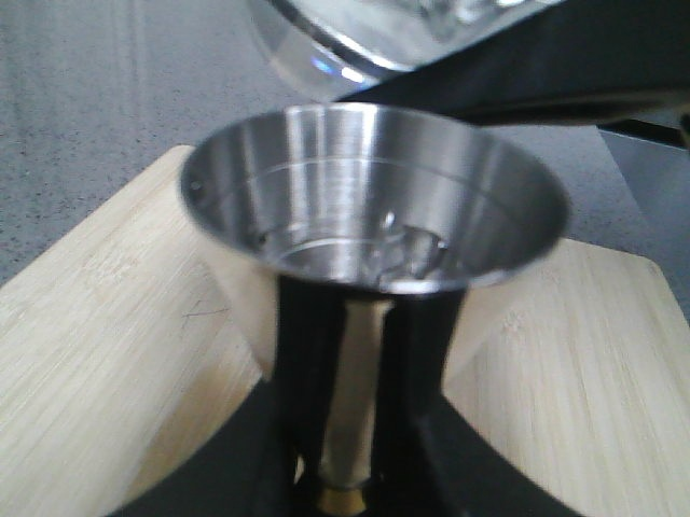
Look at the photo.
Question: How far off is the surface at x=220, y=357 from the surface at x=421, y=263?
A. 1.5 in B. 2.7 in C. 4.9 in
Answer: C

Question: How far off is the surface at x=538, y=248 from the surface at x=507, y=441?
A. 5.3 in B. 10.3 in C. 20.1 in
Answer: A

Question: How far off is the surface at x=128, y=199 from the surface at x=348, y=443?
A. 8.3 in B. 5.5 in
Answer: A

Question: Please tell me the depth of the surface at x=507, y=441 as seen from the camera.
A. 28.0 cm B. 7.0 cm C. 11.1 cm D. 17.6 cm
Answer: D

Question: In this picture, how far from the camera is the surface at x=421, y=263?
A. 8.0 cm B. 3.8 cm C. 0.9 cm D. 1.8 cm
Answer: A

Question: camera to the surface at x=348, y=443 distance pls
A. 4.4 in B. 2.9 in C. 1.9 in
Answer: B

